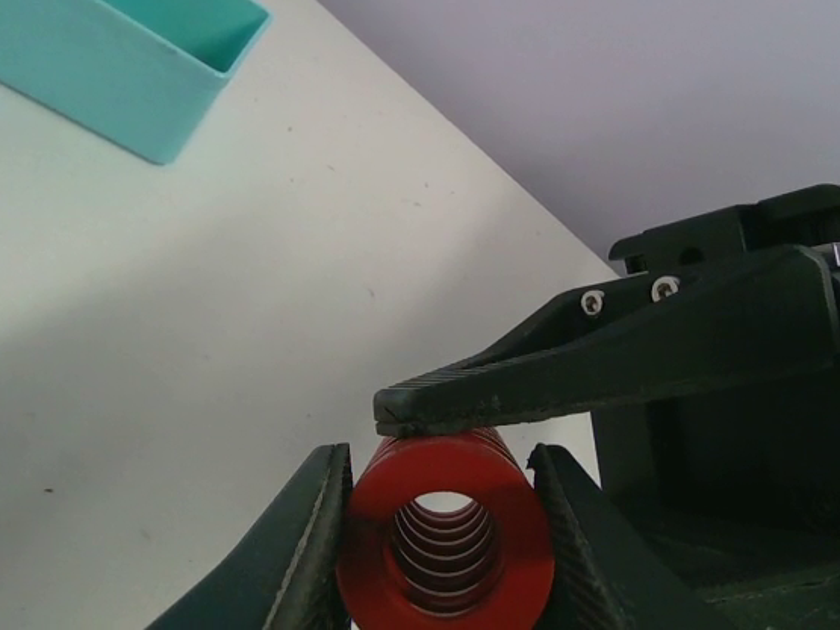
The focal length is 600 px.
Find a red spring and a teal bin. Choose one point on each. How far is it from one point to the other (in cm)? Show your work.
Red spring: pixel (471, 568), depth ≈ 9.0 cm
Teal bin: pixel (85, 12), depth ≈ 26.4 cm
Difference across the image ≈ 23.1 cm
Depth difference = 26.4 - 9.0 = 17.4 cm
Distance = √(difference across the image² + depth difference²) = √(23.1² + 17.4²) = 28.9 cm
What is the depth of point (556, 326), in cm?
14.1
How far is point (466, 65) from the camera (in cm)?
66.1
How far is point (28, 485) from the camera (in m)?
0.188
